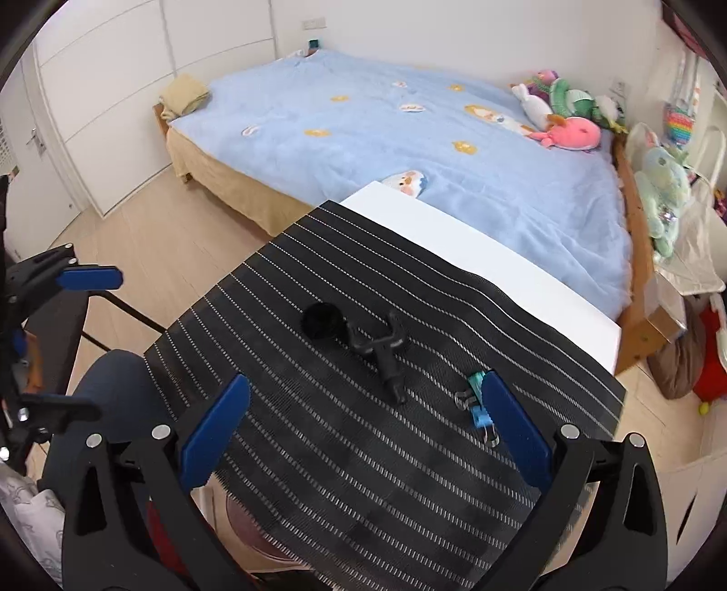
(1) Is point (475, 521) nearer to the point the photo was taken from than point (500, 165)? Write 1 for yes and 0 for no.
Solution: 1
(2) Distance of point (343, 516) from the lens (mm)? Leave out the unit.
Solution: 156
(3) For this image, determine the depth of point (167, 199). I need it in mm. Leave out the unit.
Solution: 1267
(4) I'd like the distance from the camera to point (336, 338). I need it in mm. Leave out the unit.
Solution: 242
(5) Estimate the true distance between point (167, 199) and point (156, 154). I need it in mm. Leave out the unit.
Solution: 558
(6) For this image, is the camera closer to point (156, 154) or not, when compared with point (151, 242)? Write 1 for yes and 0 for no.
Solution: 0
